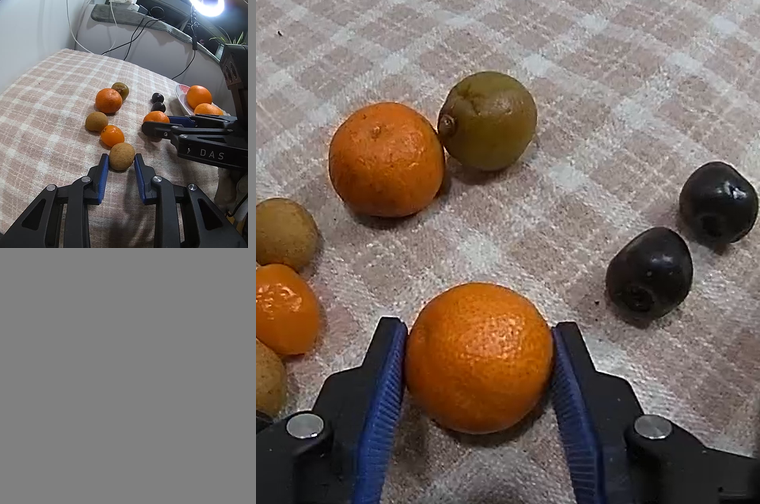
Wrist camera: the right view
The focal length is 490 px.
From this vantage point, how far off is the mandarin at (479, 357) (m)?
approx. 0.100 metres
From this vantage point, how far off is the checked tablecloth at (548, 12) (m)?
approx. 0.216 metres
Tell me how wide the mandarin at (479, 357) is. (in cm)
approx. 3.3 centimetres
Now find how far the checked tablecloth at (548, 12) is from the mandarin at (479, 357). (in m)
approx. 0.174 metres
